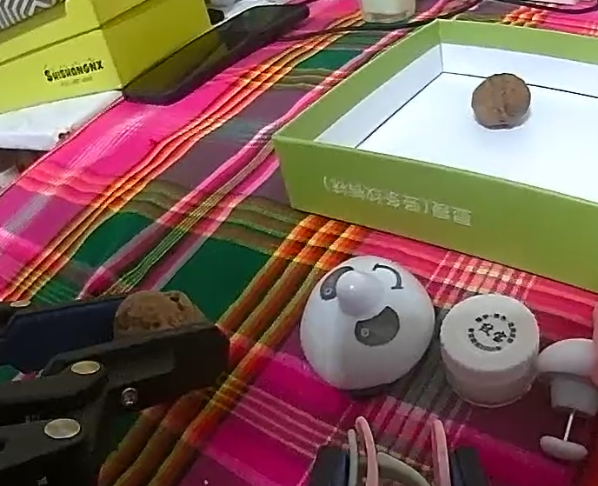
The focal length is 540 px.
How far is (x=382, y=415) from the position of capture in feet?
0.464

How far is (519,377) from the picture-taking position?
0.124 m

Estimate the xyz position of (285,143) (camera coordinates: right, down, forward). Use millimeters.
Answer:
(-6, -37, 200)

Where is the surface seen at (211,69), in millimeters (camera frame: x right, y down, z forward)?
(-68, -130, 384)

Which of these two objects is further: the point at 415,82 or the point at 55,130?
the point at 55,130

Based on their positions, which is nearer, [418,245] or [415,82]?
[418,245]

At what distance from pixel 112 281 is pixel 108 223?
0.051 metres

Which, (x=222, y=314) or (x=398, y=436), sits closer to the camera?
(x=398, y=436)

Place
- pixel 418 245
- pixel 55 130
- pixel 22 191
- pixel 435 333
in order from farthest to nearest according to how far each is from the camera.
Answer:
pixel 55 130 > pixel 22 191 > pixel 418 245 > pixel 435 333

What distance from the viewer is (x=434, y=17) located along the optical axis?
1.318ft

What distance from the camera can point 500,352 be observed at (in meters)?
0.126

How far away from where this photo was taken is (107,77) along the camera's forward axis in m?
0.445

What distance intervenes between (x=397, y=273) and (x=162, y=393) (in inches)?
2.91

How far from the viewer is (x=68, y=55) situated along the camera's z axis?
44.7cm

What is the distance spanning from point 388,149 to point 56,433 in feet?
0.639

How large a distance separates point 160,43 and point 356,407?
1.420 ft

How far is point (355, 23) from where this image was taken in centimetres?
41.9

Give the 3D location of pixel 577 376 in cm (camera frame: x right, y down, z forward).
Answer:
(6.7, 3.1, 11.4)

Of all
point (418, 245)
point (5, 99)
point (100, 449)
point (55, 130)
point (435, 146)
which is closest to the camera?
point (100, 449)

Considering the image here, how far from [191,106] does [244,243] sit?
0.172 m

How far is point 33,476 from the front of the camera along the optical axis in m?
0.076

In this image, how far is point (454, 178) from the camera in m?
0.160

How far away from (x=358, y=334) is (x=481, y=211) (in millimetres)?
57
